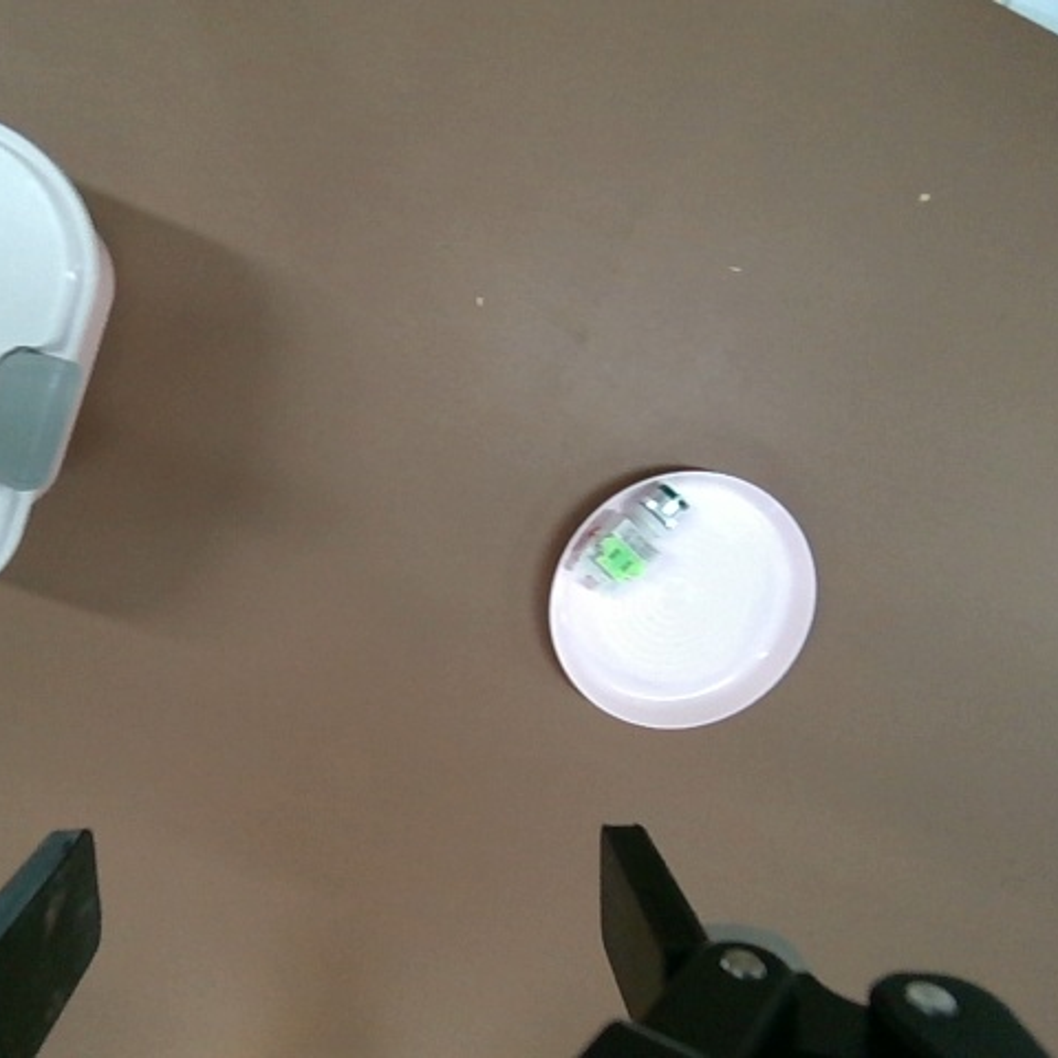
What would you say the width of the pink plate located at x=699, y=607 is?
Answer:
19 cm
